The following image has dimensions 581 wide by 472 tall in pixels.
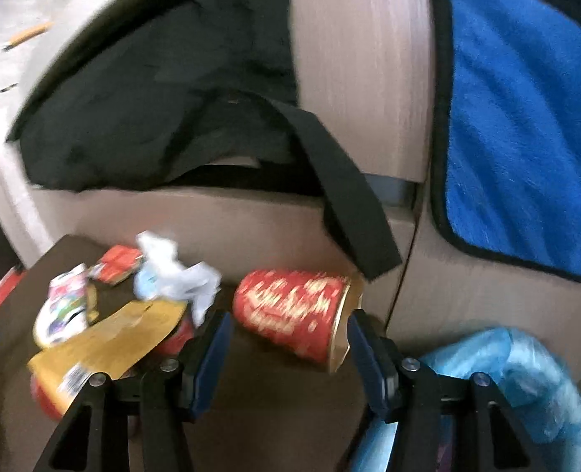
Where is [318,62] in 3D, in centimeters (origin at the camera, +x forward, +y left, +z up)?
(11.5, -1.5, 9.3)

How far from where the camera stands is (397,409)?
0.059 metres

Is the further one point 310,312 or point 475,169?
point 310,312

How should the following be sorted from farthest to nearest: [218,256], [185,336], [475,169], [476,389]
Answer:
[218,256] → [185,336] → [475,169] → [476,389]

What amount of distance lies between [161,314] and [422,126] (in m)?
0.239

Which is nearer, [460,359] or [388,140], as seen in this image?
[388,140]

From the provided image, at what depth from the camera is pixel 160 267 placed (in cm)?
19.4

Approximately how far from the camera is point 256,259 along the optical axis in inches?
9.09

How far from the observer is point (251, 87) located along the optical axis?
126mm

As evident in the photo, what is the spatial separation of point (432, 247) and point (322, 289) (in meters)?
0.081

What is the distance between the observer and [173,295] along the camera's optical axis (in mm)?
198

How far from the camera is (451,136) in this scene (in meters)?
0.104

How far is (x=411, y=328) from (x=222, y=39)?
0.269m

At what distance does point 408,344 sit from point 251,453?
0.178m

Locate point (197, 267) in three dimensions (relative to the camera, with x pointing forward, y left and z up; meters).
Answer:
(0.207, 0.078, -0.026)

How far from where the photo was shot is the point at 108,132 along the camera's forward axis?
183 millimetres

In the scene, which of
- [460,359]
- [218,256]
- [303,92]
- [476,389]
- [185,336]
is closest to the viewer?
[476,389]

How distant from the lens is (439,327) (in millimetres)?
196

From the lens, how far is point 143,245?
197 mm

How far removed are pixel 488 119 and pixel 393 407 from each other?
0.131m

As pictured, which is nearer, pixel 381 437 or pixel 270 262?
pixel 381 437

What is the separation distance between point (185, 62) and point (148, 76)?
41 millimetres

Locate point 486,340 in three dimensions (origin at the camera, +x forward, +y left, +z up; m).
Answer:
(0.151, -0.160, -0.082)
